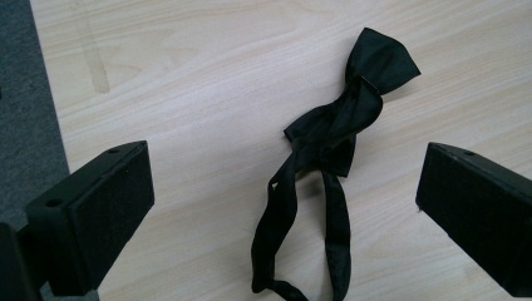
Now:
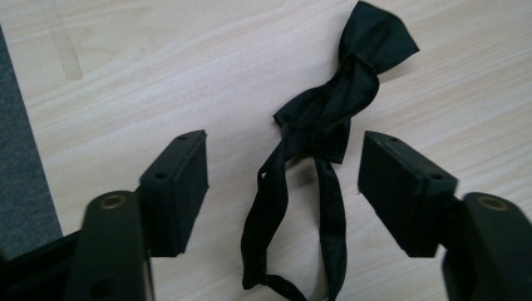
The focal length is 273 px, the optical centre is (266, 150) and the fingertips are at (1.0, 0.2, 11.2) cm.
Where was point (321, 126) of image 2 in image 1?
[329, 141]
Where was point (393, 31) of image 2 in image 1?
[396, 56]
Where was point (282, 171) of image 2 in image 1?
[292, 182]
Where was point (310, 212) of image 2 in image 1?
[317, 222]
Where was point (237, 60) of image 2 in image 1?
[252, 79]
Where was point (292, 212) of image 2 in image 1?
[301, 221]
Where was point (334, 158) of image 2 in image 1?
[340, 172]
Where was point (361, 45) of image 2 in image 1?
[367, 68]
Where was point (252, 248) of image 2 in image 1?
[261, 255]
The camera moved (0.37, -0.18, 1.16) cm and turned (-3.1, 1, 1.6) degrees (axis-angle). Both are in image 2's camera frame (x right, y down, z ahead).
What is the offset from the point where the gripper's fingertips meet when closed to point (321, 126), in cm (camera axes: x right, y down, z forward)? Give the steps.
Match in image 1: (329, 141)
Lens distortion: small
With the camera's turn undone = (329, 141) rotated by (3.1, -1, -1.6) degrees = (324, 125)
Shift in x = 324 - 321 = 3 px, too small to triangulate
Depth by eye ≈ 15.5 cm
Right of the camera = (x - centre x) · depth / focal length = (321 - 266) · 15.5 / 273 = 3.1 cm
Down from the camera = (y - centre y) · depth / focal length = (126 - 150) · 15.5 / 273 = -1.4 cm
From the fingertips = (right, down, depth) - fingertips = (3.1, -1.4, 15.5) - (1.0, 0.2, 11.2) = (2.1, -1.6, 4.3) cm
Between the fingers? no
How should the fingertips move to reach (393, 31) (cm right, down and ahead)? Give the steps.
Match in image 1: (396, 56)
Lens distortion: small
With the camera's turn undone = (396, 56) rotated by (3.1, -1, -1.6) degrees = (390, 36)
Shift in y = 36 - 31 = 5 px, too small to triangulate
Depth by eye ≈ 17.0 cm
Right of the camera = (x - centre x) · depth / focal length = (393 - 266) · 17.0 / 273 = 7.9 cm
Down from the camera = (y - centre y) · depth / focal length = (31 - 150) · 17.0 / 273 = -7.4 cm
From the fingertips = (right, down, depth) - fingertips = (7.9, -7.4, 17.0) - (1.0, 0.2, 11.2) = (6.9, -7.6, 5.8) cm
Between the fingers? no
